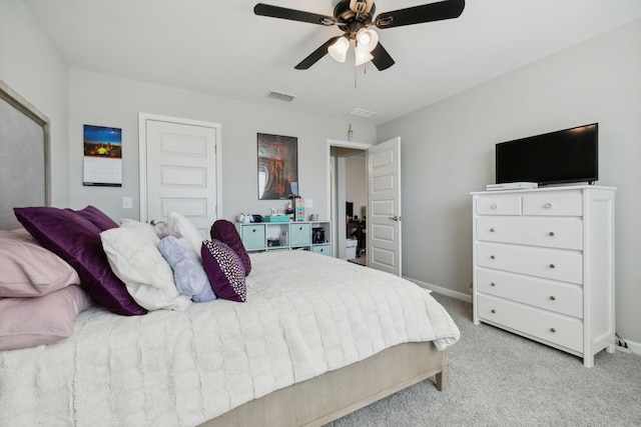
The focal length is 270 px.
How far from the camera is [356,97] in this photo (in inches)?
133

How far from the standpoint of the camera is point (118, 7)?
1871mm

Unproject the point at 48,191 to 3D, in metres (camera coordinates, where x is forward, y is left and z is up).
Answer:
(2.17, 2.19, 0.18)

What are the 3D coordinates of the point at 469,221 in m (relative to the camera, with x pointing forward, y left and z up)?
(3.19, -1.76, -0.09)

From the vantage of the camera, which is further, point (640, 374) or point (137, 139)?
point (137, 139)

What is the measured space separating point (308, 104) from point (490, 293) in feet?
9.85

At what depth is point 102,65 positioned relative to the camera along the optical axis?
262 cm

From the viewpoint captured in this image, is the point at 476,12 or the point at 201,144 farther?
the point at 201,144

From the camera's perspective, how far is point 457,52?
7.88 feet

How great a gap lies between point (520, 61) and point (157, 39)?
3266 mm

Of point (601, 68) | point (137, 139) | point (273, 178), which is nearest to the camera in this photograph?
point (601, 68)

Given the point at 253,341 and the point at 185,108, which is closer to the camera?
the point at 253,341

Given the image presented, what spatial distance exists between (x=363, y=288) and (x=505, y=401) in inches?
41.9

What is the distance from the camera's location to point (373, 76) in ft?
9.30

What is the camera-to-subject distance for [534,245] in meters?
2.15

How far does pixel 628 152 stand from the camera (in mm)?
2072

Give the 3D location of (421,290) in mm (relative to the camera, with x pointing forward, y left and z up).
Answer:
(1568, -585, -448)

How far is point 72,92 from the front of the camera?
8.81ft

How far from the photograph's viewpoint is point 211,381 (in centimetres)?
96

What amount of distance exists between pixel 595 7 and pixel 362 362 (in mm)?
2837

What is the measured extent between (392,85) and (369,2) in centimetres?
148

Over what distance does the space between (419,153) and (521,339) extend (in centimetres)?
248

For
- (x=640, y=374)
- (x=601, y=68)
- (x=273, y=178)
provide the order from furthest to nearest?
1. (x=273, y=178)
2. (x=601, y=68)
3. (x=640, y=374)
